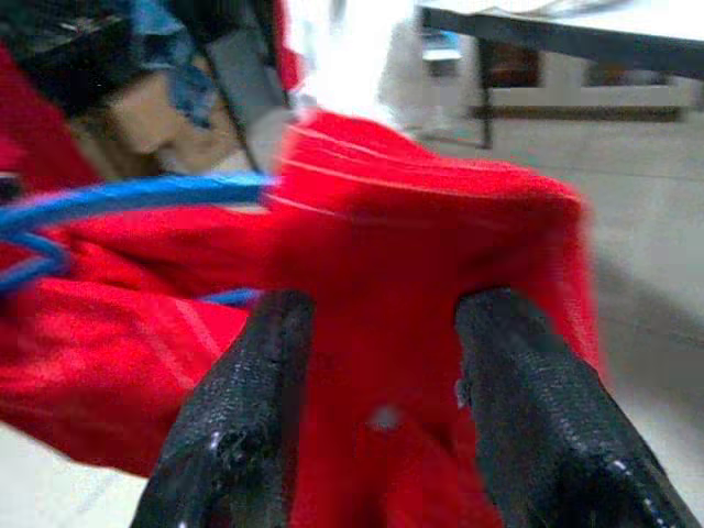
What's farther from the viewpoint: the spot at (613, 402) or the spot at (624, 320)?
the spot at (624, 320)
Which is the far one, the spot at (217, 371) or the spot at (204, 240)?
the spot at (204, 240)
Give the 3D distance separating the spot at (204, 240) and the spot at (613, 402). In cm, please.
13.8 cm
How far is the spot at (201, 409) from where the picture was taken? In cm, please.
6.1 cm
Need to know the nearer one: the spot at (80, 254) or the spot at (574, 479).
the spot at (574, 479)
